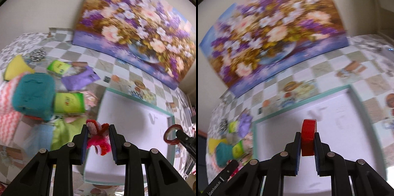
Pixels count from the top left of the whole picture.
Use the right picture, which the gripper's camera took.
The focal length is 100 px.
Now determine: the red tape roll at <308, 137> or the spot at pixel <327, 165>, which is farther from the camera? the red tape roll at <308, 137>
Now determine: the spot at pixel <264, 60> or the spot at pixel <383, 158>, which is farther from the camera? the spot at pixel <264, 60>
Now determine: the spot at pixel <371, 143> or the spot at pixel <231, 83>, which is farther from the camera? the spot at pixel <231, 83>
